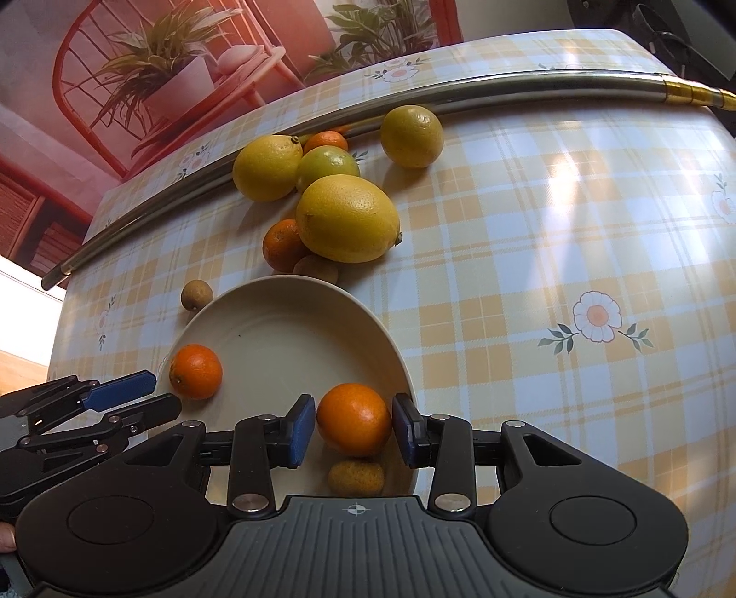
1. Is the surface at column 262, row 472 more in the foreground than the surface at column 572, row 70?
Yes.
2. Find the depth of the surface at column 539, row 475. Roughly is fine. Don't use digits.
Six centimetres.
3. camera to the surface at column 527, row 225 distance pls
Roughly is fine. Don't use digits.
Nineteen centimetres.
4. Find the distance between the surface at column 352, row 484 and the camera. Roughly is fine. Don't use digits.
Fifteen centimetres.
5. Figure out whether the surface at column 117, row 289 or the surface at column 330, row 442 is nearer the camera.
The surface at column 330, row 442.
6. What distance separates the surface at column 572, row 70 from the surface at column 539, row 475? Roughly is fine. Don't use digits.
Thirty centimetres.
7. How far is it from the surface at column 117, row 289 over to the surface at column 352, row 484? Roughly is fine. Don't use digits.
Thirty-seven centimetres.
